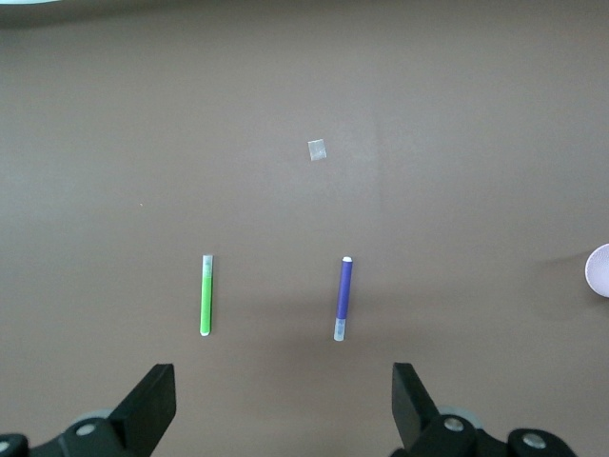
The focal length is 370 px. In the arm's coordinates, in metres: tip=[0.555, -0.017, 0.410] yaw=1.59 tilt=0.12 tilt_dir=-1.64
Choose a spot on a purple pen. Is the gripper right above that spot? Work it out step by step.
Purple pen: at (347, 262)
Where the gripper would land: (332, 251)
Offset right in the picture ≈ 0.024 m
Offset up in the picture ≈ -0.016 m
Picture right, in the arm's axes = (cos(yaw), sin(yaw)) = (cos(1.59), sin(1.59)) = (-0.019, 1.000)
Picture up, in the arm's axes = (-sin(yaw), cos(yaw)) = (-1.000, -0.019)
Move = offset right · picture right + offset up · picture up = 0.024 · (-0.019, 1.000) + (-0.016) · (-1.000, -0.019) = (0.016, 0.024) m
New position = tip + move = (0.555, -0.017) + (0.016, 0.024) = (0.571, 0.007) m
Length of the move = √(0.016² + 0.024²) = 0.029 m
Lined up (within 0.02 m)? 0.029 ≥ 0.02, so no
